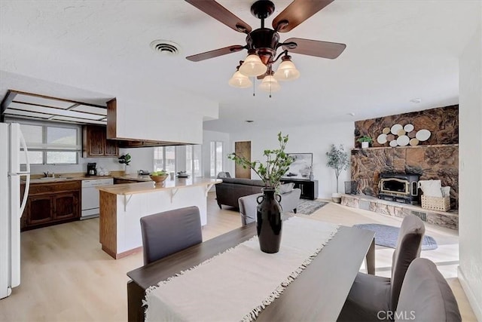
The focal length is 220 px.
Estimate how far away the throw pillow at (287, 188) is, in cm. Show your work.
Opposite edges: (279, 189), (294, 185)
Real size ≈ 34.7 cm
Size in the image = sqrt((294 - 279)^2 + (189 - 185)^2) = 16 px
Distance = focal length * real size / size in the image = 220 * 34.7 / 16 = 477.1 cm
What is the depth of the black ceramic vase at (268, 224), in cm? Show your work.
Opposite edges: (269, 188), (269, 253)
Real size ≈ 39.9 cm
Size in the image = 253 - 188 = 65 px
Distance = focal length * real size / size in the image = 220 * 39.9 / 65 = 135.0 cm
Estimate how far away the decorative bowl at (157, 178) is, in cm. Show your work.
Opposite edges: (149, 177), (168, 176)
Real size ≈ 29.1 cm
Size in the image = sqrt((168 - 149)^2 + (177 - 176)^2) = 19 px
Distance = focal length * real size / size in the image = 220 * 29.1 / 19 = 336.9 cm
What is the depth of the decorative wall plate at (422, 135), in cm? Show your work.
Opposite edges: (415, 135), (431, 135)
Real size ≈ 35.5 cm
Size in the image = 431 - 415 = 16 px
Distance = focal length * real size / size in the image = 220 * 35.5 / 16 = 488.1 cm
